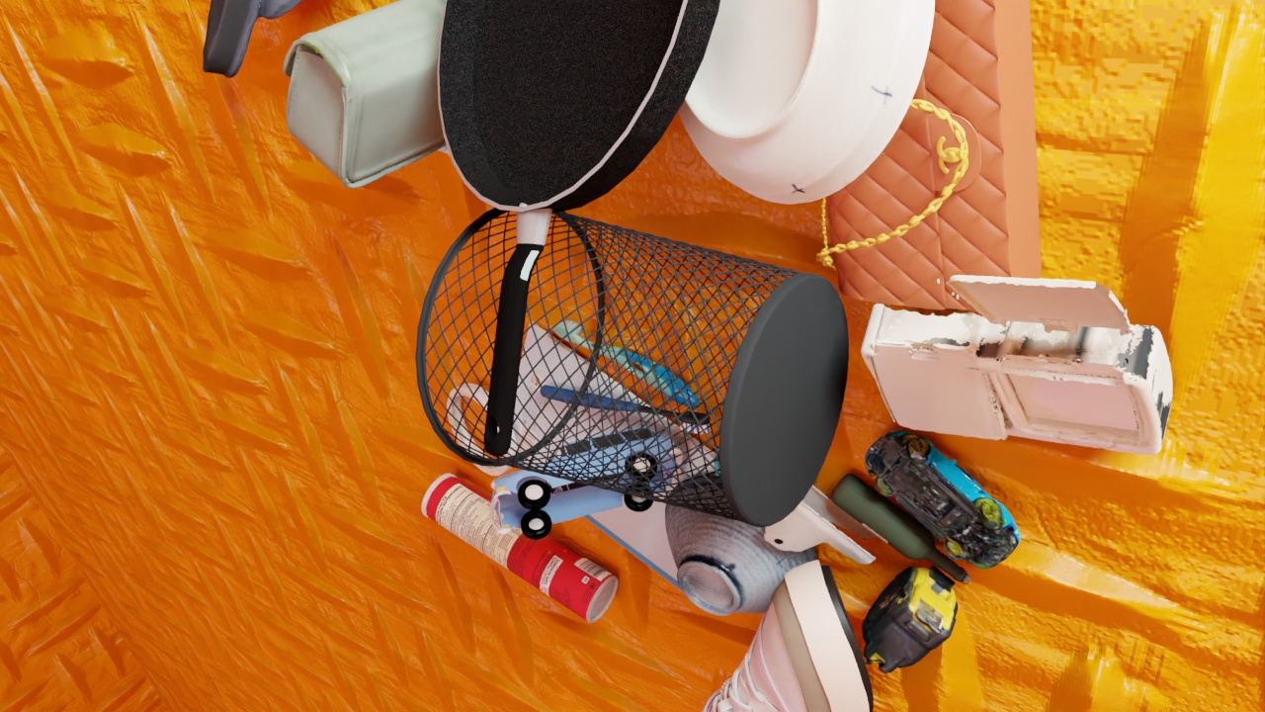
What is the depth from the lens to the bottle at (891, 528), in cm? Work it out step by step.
Edges: (838, 484), (969, 581)
Real span across the line of sight ≈ 11.2 cm
Span in the image = sqrt((969 - 838)^2 + (581 - 484)^2) = 163 px
Focal length ≈ 910 px
Depth = focal length * real span / span in the image = 910 * 11.2 / 163 = 62.5 cm
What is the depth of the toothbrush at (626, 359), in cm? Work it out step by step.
Edges: (557, 323), (701, 403)
Real span across the line of sight ≈ 12.8 cm
Span in the image = sqrt((701 - 557)^2 + (403 - 323)^2) = 165 px
Depth = focal length * real span / span in the image = 910 * 12.8 / 165 = 70.6 cm
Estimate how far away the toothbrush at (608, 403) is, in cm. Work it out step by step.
Edges: (540, 389), (710, 426)
Real span across the line of sight ≈ 13.8 cm
Span in the image = sqrt((710 - 540)^2 + (426 - 389)^2) = 174 px
Depth = focal length * real span / span in the image = 910 * 13.8 / 174 = 72.2 cm
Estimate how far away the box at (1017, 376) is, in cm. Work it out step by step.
Edges: (860, 351), (1173, 380)
Real span across the line of sight ≈ 15.6 cm
Span in the image = sqrt((1173 - 860)^2 + (380 - 351)^2) = 314 px
Depth = focal length * real span / span in the image = 910 * 15.6 / 314 = 45.2 cm
